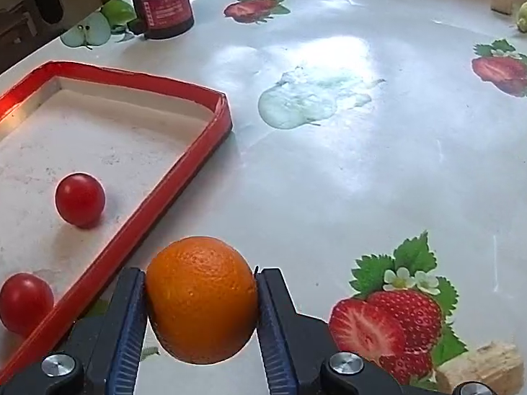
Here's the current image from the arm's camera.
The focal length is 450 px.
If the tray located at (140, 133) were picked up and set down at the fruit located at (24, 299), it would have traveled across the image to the left.
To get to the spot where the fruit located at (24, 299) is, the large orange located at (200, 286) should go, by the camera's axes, 9.2cm left, 4.1cm down and 11.0cm forward.
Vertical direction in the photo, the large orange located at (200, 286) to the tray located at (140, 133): up.
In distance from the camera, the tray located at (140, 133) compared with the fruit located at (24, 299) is farther.
